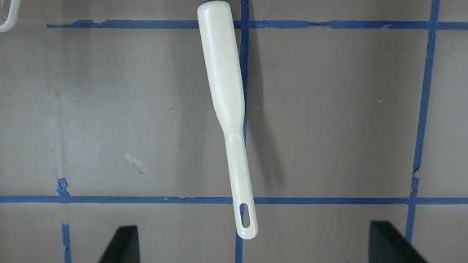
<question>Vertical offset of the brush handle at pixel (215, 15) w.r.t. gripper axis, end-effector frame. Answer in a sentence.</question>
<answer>Move 11.8 cm up.</answer>
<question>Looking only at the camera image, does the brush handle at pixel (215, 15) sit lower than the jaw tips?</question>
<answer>No.</answer>
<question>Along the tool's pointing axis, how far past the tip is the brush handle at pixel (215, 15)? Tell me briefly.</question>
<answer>29.2 cm more.</answer>
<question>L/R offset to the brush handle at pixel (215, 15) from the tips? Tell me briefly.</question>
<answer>2.2 cm to the left, roughly.</answer>
